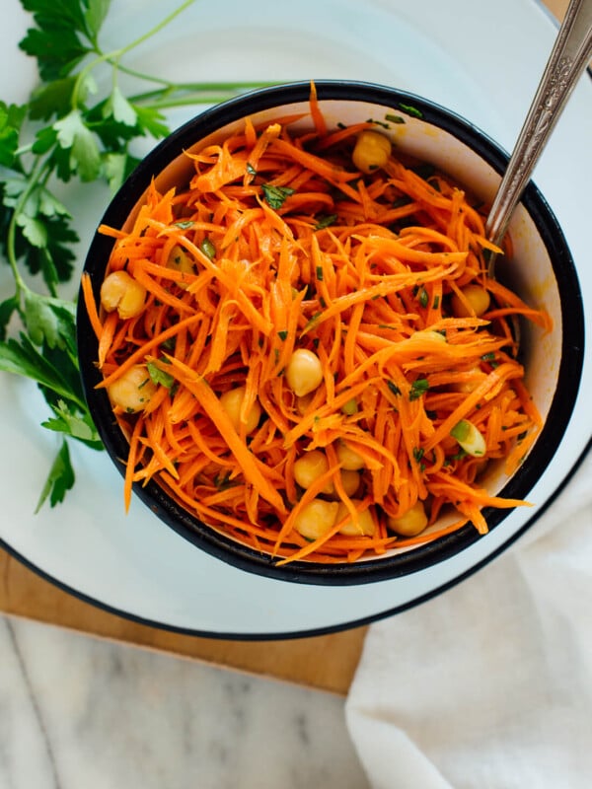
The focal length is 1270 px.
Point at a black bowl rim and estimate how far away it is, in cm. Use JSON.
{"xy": [558, 399], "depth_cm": 31.0}
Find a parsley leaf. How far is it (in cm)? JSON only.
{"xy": [58, 478], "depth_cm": 35.6}
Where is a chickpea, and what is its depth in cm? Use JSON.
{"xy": [132, 390], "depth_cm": 30.4}
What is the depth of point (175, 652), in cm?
40.1
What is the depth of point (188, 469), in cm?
30.9
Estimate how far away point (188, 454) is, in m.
0.31
